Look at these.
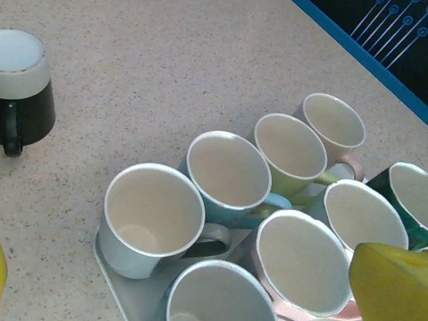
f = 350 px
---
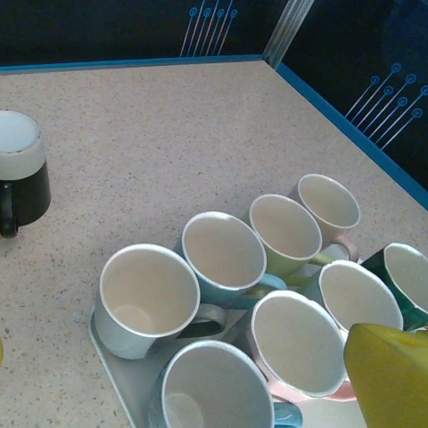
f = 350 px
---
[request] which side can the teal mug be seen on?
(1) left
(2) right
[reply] (2)
